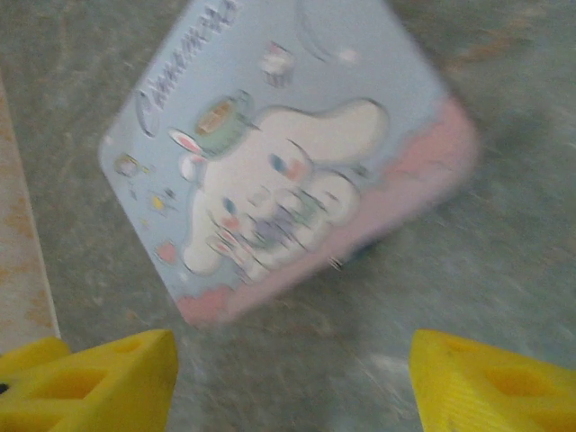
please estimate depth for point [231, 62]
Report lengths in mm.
~150 millimeters
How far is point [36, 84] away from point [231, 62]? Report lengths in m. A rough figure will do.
~0.35 meters
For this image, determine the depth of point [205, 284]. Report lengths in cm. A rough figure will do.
~19 centimeters
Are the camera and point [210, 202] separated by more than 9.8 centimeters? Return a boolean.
true
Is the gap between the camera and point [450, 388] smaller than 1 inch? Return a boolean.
false
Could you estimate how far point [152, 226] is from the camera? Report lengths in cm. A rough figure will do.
~20 centimeters
